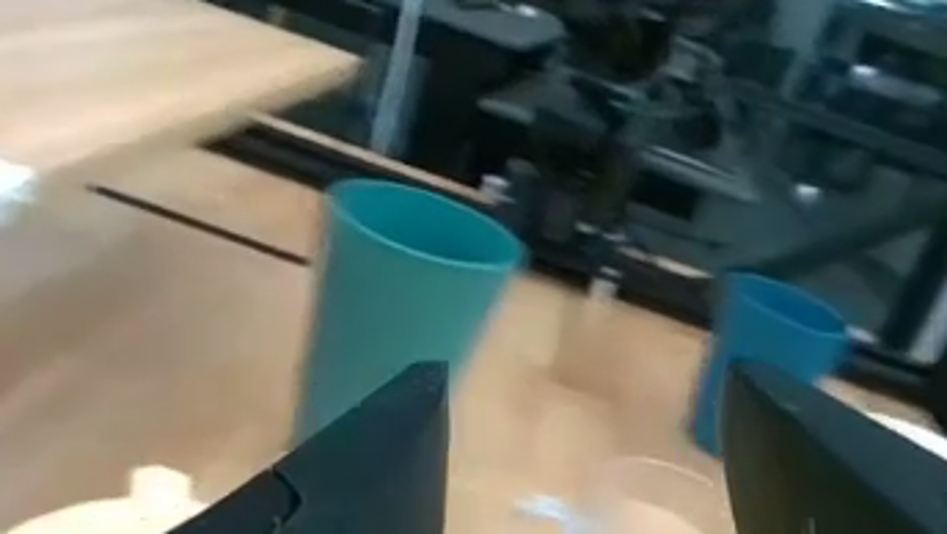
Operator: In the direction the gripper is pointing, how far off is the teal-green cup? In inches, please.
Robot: The teal-green cup is 9.1 inches ahead.
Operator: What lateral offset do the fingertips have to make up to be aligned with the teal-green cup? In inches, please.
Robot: Best guess: 1.7 inches to the left.
